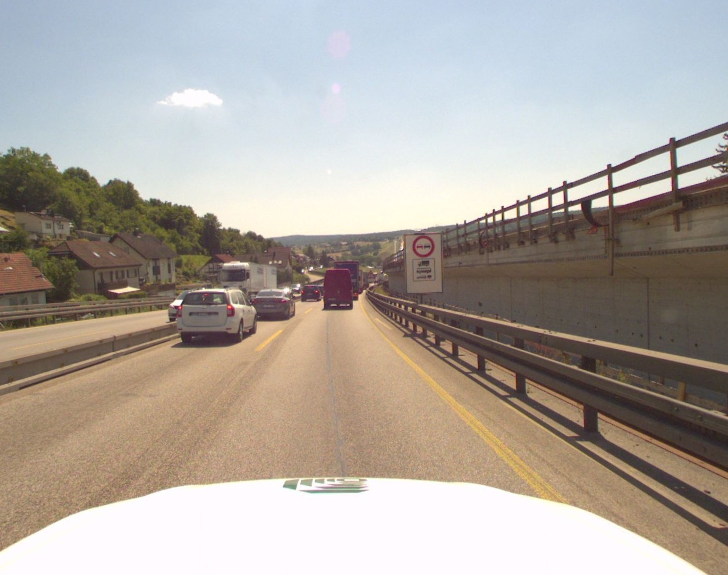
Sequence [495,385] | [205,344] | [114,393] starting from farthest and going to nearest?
[205,344]
[495,385]
[114,393]

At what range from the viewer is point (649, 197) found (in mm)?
11917

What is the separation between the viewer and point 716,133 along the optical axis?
32.7 ft

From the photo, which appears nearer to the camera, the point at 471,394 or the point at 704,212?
the point at 471,394

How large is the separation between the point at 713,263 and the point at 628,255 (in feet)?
7.02

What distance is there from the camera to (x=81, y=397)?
281 inches

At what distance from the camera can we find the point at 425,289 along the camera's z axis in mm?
17358

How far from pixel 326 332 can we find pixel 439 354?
604 centimetres

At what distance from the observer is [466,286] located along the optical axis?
104 feet

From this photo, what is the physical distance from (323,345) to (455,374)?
527 cm

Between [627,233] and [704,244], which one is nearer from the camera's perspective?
[704,244]

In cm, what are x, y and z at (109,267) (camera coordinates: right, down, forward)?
(-3637, -289, 7023)

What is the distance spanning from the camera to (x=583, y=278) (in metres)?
17.4

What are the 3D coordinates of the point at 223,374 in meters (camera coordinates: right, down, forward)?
(-2.56, 1.54, 9.06)

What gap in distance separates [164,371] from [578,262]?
11977 mm

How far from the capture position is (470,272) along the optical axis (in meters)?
28.8

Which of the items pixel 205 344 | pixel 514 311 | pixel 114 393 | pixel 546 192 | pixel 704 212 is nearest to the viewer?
pixel 114 393

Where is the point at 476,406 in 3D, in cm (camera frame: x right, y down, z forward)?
(138, 150, 672)

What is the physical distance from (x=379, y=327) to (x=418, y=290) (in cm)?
276

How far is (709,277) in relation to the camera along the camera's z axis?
470 inches

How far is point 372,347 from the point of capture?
520 inches

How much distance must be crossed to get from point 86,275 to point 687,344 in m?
70.7

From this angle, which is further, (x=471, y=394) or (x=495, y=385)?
(x=495, y=385)
